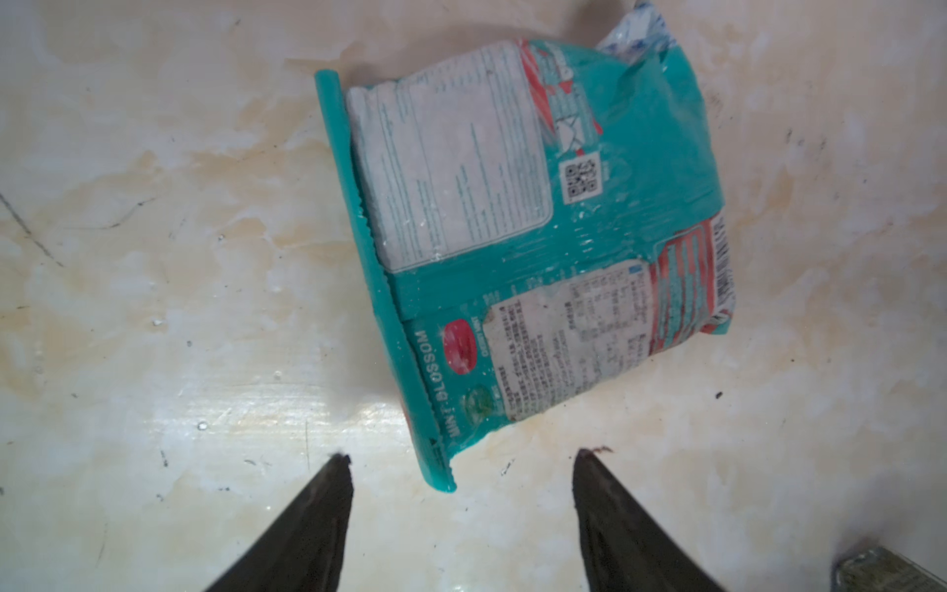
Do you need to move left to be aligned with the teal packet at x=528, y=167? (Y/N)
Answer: N
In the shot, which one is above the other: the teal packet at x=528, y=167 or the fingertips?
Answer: The teal packet at x=528, y=167
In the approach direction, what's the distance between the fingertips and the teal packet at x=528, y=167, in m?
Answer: Approx. 0.045 m
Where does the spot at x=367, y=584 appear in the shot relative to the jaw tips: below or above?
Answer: Below
